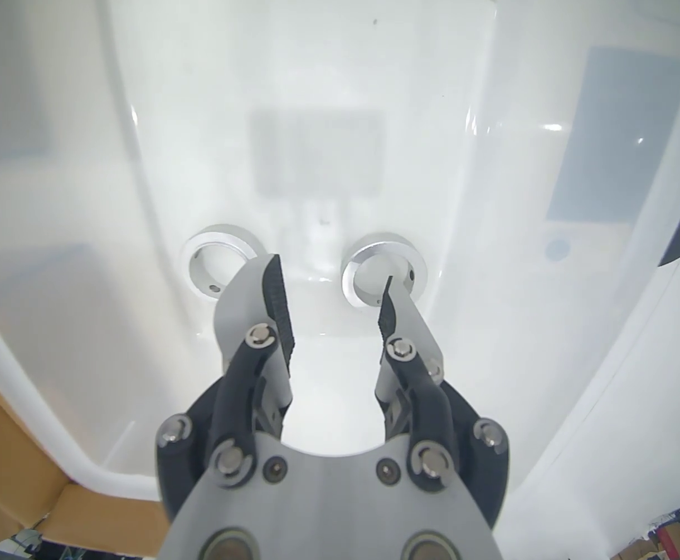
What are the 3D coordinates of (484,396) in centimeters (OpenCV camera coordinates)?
(12.7, 10.3, 23.2)

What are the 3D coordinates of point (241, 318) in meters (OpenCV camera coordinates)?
(-0.038, 0.015, 0.101)

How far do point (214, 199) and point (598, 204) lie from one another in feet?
0.738

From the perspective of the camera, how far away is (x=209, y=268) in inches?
6.44

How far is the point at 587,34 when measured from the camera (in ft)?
0.374

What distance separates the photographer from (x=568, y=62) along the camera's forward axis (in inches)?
4.73

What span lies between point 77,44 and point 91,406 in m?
0.277

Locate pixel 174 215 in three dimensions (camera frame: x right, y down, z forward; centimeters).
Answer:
(-9.6, -3.8, 15.0)

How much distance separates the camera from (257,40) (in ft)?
0.378

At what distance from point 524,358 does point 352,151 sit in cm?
20.6

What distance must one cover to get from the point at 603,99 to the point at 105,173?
26.8 centimetres

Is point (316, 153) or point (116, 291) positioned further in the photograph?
point (116, 291)

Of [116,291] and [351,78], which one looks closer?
[351,78]

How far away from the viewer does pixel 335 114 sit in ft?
0.427

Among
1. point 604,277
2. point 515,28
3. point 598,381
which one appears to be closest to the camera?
point 515,28

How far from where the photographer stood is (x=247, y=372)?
0.077 meters

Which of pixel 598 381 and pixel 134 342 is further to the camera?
pixel 598 381

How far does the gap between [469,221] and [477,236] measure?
0.039 ft

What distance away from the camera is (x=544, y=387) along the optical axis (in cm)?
23.1

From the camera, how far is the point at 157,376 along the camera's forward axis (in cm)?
20.9

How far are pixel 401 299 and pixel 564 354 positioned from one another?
7.37 inches

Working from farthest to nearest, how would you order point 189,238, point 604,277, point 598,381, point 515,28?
point 598,381
point 604,277
point 189,238
point 515,28

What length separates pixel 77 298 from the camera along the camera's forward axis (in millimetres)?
169
